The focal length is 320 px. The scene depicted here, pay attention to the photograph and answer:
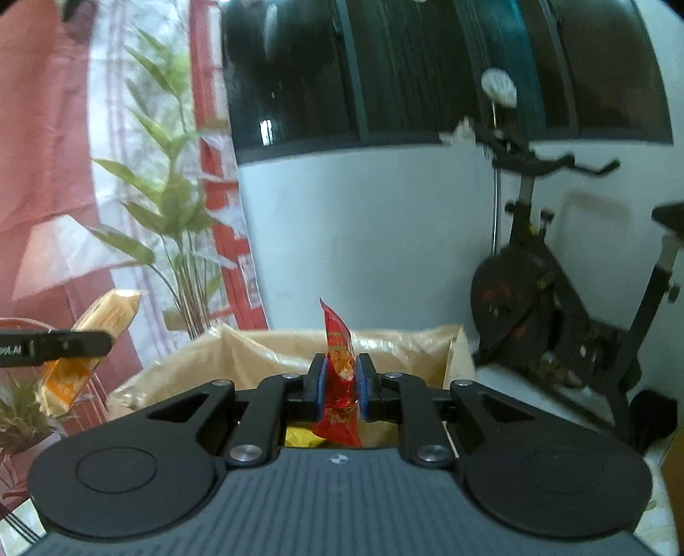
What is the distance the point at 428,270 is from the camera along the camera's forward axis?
1.35 metres

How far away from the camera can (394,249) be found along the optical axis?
127.7cm

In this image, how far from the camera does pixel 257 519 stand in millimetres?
38

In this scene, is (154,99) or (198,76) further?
(198,76)

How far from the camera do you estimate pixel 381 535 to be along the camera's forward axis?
0.04 meters

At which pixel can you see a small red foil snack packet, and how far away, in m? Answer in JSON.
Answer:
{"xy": [340, 377], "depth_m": 0.119}

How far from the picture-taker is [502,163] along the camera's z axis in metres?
0.84

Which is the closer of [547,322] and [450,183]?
[547,322]

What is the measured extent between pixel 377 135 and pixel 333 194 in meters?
0.38

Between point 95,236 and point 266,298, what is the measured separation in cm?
71.7

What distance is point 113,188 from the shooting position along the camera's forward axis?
1.618 ft

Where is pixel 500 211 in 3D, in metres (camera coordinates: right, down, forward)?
(0.772, -0.350, 1.365)

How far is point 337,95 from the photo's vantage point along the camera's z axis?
1.22 meters

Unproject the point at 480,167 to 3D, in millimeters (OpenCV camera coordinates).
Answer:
(659, -543, 1320)

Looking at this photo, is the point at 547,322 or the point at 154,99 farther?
the point at 547,322

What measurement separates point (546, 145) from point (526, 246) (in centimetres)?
47.5

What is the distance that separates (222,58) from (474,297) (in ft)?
4.34

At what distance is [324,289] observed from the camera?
1.22 m
